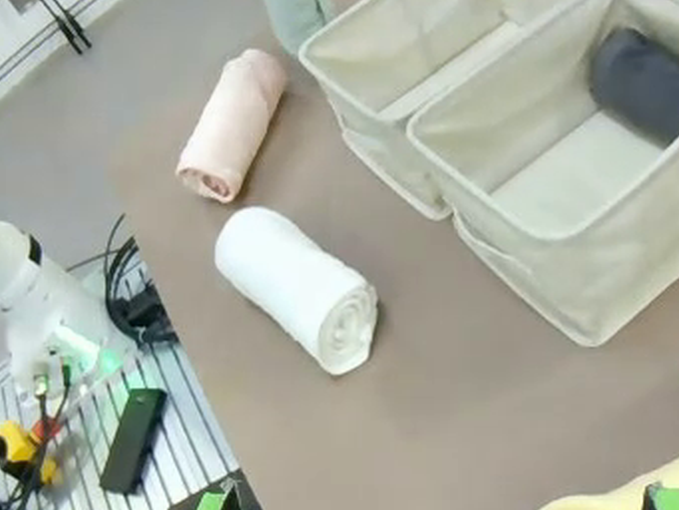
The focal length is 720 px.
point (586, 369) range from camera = 565 mm
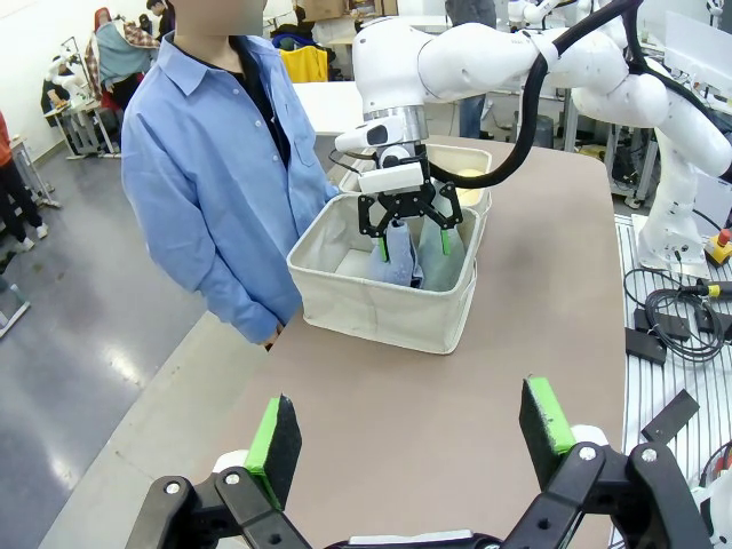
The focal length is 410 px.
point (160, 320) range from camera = 2067 mm
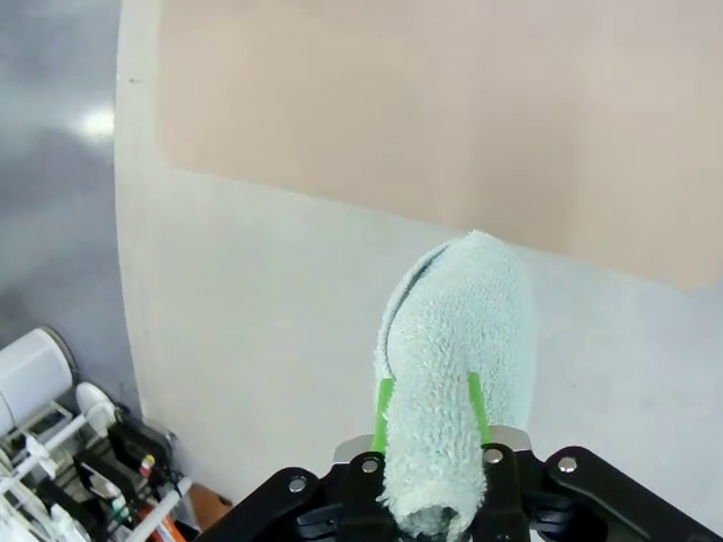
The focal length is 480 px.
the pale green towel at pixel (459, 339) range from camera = 151 mm
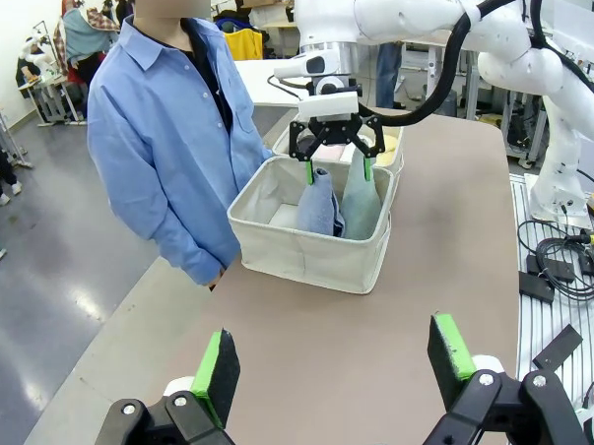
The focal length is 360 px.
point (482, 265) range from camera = 669 mm
